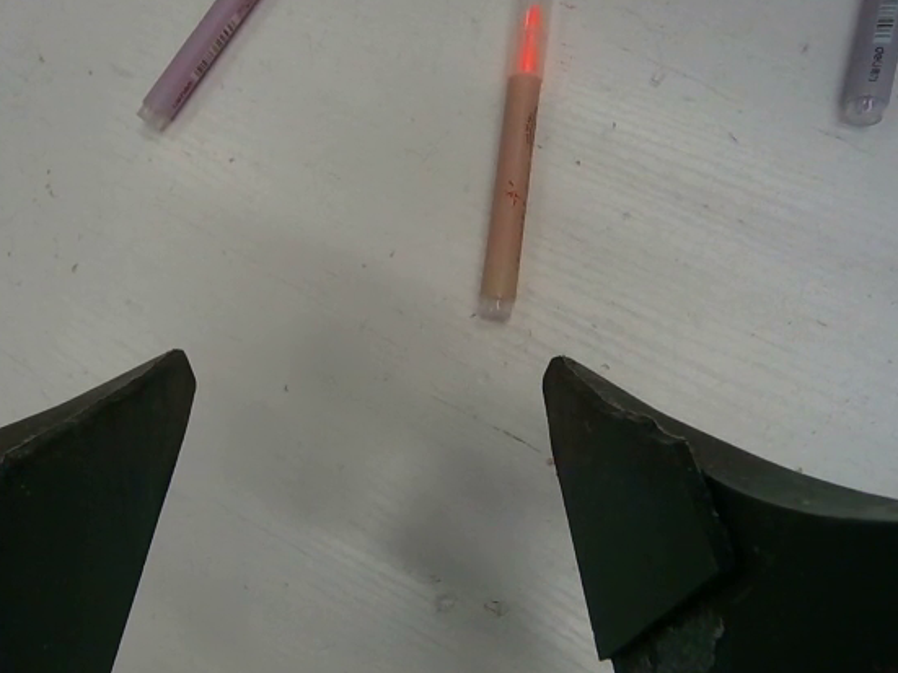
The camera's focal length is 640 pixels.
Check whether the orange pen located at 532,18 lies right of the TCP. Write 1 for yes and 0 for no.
1
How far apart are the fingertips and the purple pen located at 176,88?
5.8 inches.
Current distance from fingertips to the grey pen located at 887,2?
7.8 inches.
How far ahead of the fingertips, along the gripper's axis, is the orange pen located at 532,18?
5.1 inches.
